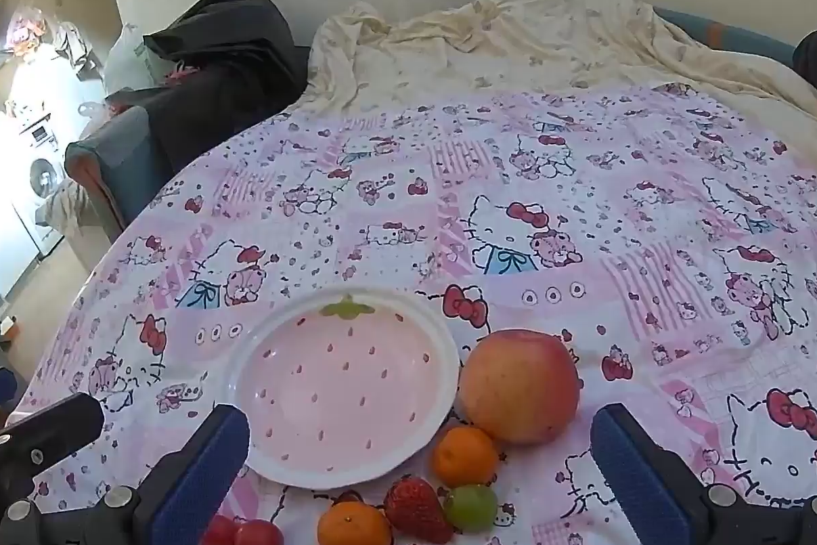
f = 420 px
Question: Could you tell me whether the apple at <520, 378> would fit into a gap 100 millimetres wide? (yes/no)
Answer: Yes.

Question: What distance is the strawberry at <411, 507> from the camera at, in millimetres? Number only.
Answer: 223

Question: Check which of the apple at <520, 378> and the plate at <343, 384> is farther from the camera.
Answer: plate

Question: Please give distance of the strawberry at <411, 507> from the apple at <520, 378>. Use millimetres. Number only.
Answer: 102

